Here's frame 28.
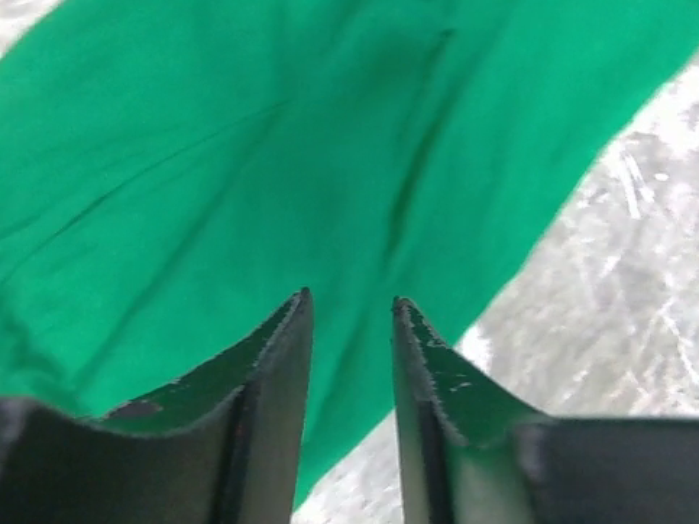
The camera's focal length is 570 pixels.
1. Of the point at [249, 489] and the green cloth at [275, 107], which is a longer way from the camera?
green cloth at [275, 107]
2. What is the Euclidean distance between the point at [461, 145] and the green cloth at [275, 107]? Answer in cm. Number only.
7.9
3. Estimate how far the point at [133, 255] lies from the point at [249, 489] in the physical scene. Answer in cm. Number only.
16.8
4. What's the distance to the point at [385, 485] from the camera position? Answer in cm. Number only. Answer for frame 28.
27.8
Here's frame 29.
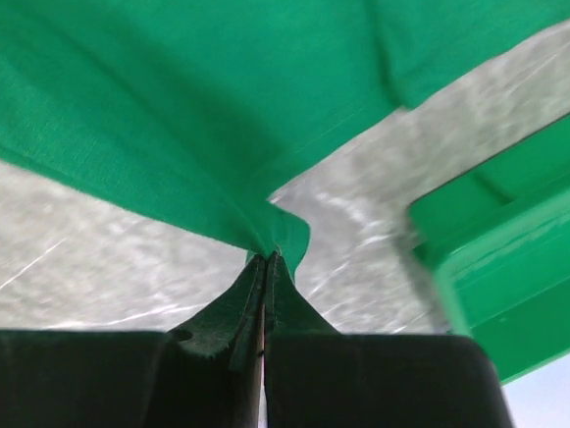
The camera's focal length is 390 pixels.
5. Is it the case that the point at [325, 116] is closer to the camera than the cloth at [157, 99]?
No
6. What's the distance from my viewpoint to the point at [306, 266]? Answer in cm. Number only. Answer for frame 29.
28.8
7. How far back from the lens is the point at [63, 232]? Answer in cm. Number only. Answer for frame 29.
21.7
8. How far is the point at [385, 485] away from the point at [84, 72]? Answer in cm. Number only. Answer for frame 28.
22.3
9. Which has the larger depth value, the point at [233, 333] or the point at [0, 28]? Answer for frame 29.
point at [0, 28]
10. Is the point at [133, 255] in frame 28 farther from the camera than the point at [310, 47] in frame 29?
Yes
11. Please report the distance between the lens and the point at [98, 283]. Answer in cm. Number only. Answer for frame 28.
22.8
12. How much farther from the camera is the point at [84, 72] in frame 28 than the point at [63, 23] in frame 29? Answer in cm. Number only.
5.2
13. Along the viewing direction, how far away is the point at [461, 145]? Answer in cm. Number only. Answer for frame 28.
23.9
